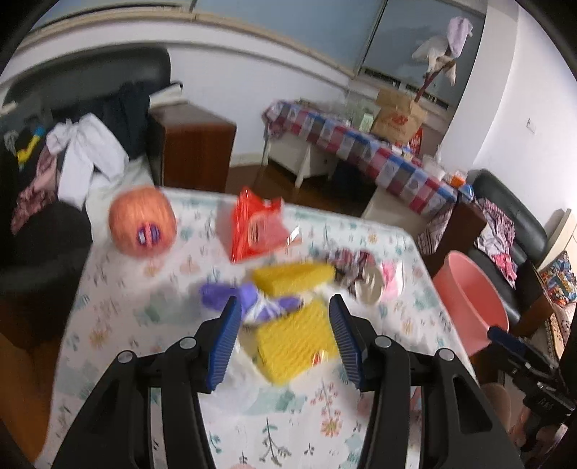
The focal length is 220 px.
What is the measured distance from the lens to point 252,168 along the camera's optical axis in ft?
5.079

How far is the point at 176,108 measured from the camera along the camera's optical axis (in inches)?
19.56

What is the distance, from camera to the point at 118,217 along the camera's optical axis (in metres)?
0.166

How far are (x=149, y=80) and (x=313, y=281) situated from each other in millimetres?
853

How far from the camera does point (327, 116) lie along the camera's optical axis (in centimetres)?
123.0

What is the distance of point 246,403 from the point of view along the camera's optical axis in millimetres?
145

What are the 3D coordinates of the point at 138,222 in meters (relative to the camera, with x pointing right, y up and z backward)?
(-0.139, 0.022, -0.174)

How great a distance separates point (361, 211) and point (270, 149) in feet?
2.668

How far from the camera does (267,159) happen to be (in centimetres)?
162.6

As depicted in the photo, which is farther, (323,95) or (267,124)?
(323,95)

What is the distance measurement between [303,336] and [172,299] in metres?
0.130

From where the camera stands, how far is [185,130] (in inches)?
15.04

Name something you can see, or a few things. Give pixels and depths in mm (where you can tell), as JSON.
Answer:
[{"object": "checked-cloth side table", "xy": [379, 159], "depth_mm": 1027}, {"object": "wooden cabinet", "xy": [195, 144], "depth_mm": 419}, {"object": "yellow foam net", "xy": [296, 339]}, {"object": "floral-cloth table", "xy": [119, 325], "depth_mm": 152}, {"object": "red plastic bag", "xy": [256, 227], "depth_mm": 278}, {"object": "purple wrapper", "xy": [249, 299], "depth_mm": 192}]

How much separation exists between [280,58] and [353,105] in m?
0.580

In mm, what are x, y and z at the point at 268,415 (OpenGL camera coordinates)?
(-15, -139, -142)

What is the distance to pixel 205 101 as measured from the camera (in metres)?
0.998

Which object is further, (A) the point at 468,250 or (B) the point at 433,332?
(A) the point at 468,250
